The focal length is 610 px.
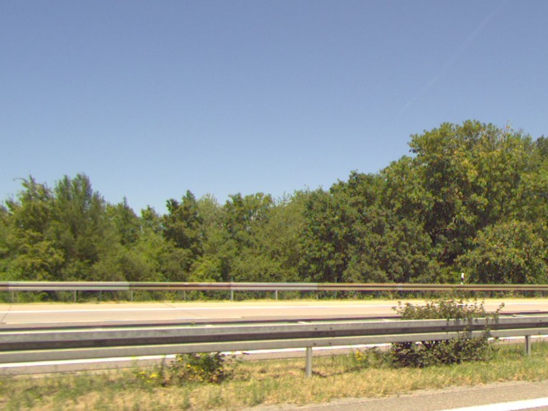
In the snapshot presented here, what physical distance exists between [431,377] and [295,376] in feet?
5.69

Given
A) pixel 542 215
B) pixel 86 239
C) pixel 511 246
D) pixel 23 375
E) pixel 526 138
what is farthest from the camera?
pixel 86 239

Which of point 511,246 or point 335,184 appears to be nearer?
point 511,246

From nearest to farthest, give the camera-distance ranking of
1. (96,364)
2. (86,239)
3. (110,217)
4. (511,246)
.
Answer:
(96,364)
(511,246)
(86,239)
(110,217)

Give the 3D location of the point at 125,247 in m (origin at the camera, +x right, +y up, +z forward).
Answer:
(-14.47, -4.22, 64.80)

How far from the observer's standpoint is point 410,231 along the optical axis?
47909 millimetres

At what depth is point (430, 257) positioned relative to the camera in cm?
4806

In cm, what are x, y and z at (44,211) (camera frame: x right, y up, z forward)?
(-2118, -74, 6308)

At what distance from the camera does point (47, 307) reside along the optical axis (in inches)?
802

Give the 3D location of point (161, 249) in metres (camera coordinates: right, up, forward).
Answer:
(-11.43, -4.52, 66.97)

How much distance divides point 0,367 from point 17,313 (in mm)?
11269

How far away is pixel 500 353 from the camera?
28.8 feet

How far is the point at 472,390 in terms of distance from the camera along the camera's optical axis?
6.77 metres

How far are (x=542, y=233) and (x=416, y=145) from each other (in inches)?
574

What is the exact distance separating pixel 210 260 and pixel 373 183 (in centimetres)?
1891

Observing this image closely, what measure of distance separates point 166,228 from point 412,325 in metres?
62.1

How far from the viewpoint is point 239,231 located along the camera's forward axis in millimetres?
63591

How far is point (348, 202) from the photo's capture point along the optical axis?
190 ft

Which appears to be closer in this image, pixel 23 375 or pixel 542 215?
pixel 23 375

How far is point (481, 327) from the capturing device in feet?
28.8

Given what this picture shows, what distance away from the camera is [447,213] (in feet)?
181

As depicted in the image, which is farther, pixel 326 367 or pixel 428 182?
pixel 428 182

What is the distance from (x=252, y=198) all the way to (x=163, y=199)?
37.9 feet
